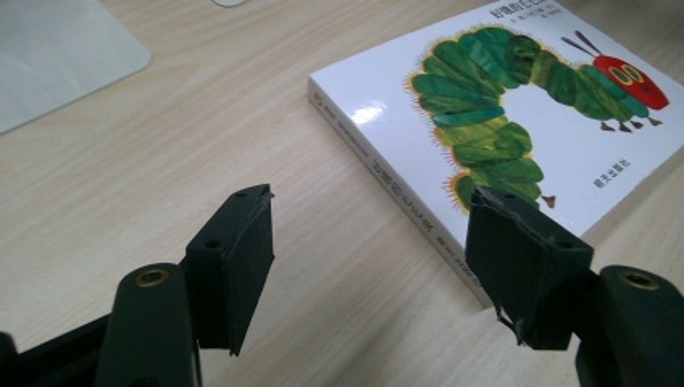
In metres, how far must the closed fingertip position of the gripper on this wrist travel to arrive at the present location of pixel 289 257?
0.040

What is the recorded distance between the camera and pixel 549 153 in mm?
154

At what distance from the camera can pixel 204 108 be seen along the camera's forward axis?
16.8 centimetres

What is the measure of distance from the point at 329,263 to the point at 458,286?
0.049m

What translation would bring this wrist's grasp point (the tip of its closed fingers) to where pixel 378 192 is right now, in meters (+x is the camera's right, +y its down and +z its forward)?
(0.006, -0.007, 0.039)

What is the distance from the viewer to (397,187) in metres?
0.146

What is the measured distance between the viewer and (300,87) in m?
0.180

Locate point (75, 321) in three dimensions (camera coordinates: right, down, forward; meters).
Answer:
(-0.089, 0.043, 0.116)

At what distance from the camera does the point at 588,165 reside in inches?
6.05

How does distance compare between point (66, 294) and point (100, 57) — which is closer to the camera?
point (66, 294)

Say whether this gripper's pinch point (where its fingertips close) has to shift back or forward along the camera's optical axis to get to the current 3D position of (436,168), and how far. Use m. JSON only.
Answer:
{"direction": "forward", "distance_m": 0.032}

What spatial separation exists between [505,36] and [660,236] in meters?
0.125

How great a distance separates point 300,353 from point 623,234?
143mm

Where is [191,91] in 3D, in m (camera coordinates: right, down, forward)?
(-0.074, -0.051, 0.173)

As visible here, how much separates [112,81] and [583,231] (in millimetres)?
224

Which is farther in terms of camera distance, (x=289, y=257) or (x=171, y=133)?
(x=171, y=133)

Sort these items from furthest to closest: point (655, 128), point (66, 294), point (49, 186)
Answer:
point (655, 128) → point (49, 186) → point (66, 294)

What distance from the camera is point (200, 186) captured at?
0.479ft

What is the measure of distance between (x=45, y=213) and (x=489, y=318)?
0.173 m

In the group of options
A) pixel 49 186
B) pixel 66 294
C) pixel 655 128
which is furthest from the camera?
pixel 655 128

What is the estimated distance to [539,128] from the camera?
0.161 meters

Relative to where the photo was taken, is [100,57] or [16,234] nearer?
[16,234]

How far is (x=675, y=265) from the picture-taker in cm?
14.3

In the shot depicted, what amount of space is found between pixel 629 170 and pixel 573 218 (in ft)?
0.141

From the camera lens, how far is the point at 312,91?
0.169 meters

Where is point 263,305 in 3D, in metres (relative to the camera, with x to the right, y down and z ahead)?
(-0.027, 0.040, 0.123)

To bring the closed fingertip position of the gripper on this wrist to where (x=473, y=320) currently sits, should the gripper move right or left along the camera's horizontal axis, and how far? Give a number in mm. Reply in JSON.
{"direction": "right", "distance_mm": 37}
